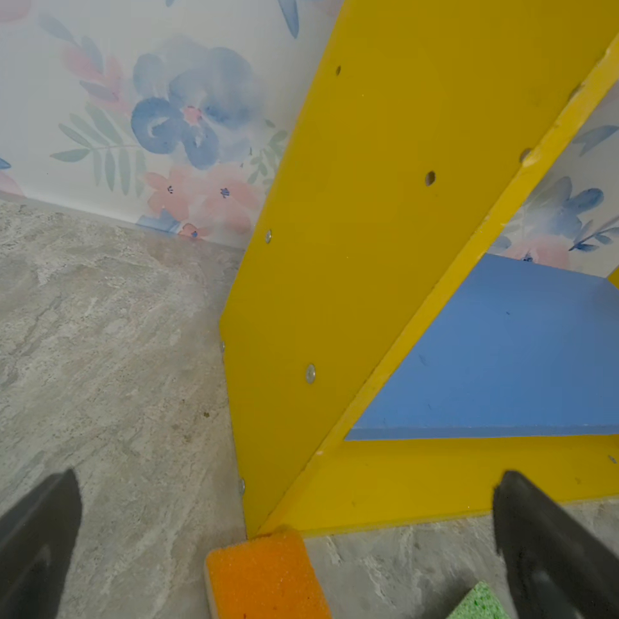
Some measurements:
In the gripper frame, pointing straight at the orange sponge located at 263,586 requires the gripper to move down.
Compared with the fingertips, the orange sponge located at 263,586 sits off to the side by 0.012 m left.
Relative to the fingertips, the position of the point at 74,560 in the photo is lower.
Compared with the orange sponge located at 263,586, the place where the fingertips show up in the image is higher.
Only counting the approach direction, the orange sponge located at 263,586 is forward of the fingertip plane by 0.093 m.
